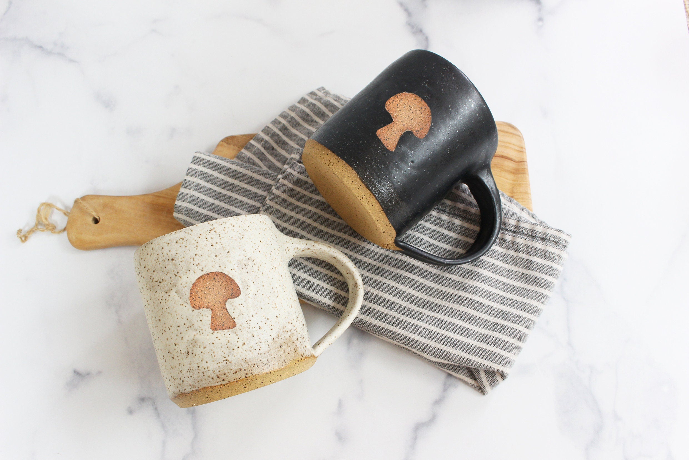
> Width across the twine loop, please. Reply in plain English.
Best guess: 2.2 centimeters.
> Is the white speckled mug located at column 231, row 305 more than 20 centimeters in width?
no
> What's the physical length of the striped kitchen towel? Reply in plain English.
Around 23.1 centimeters long.
